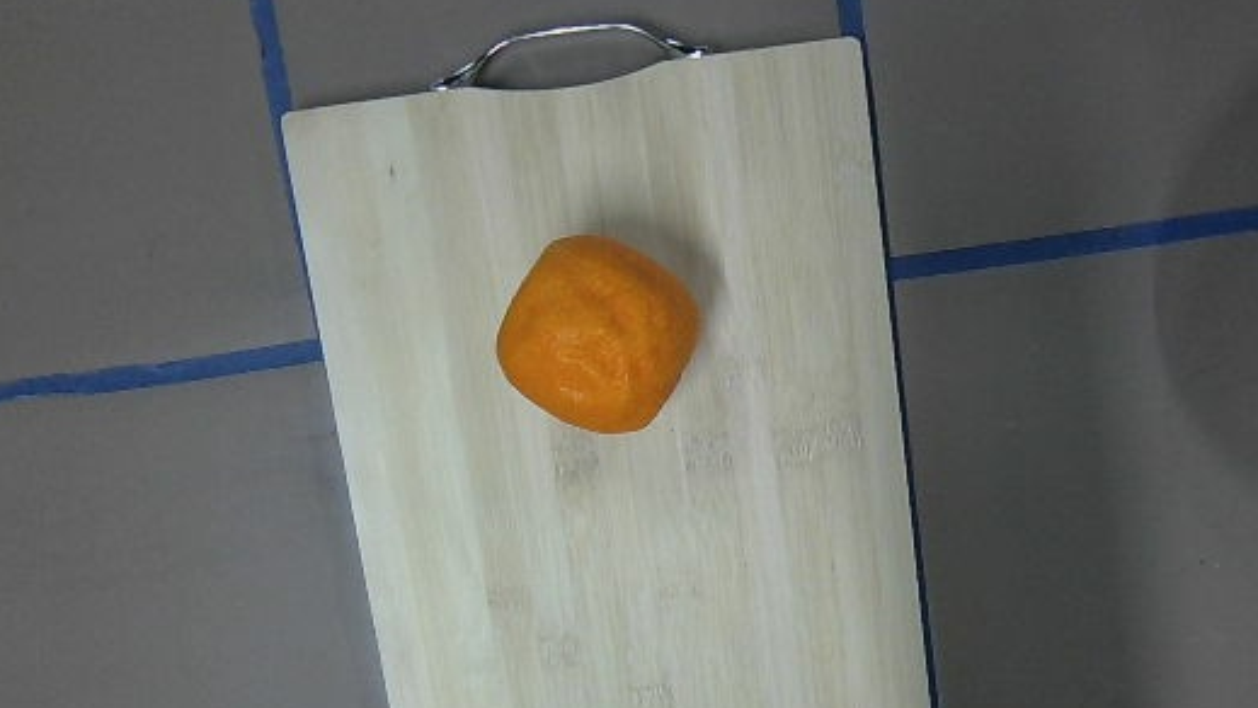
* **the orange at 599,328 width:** 6.7 cm
